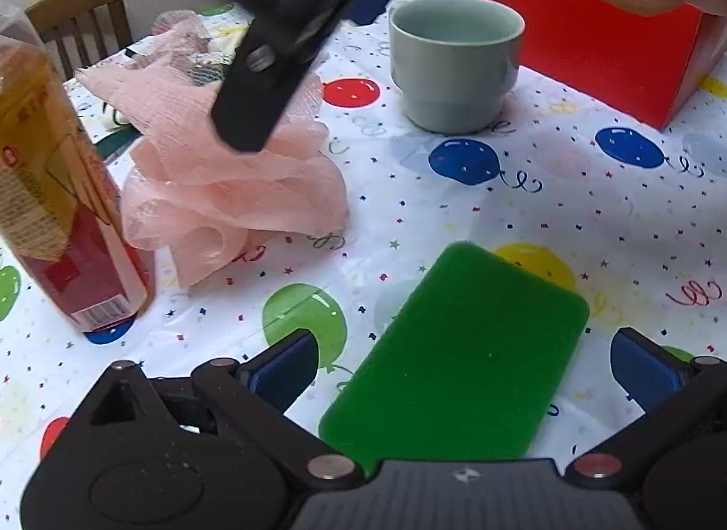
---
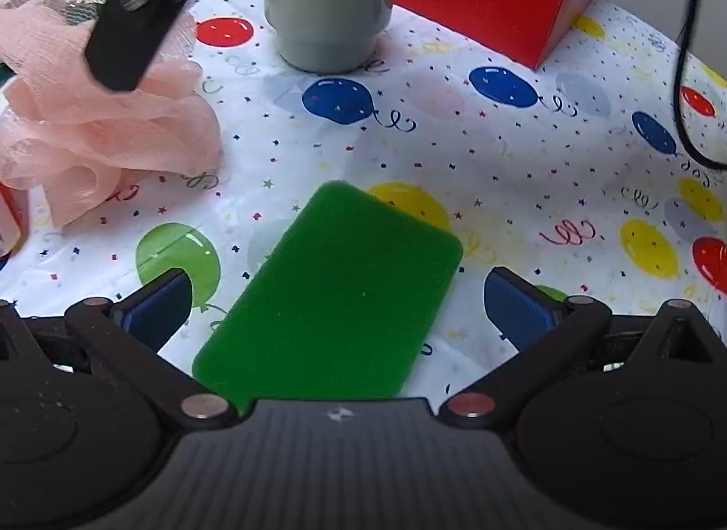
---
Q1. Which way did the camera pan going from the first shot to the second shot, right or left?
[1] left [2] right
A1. 2

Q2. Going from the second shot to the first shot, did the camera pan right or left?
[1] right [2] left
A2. 2

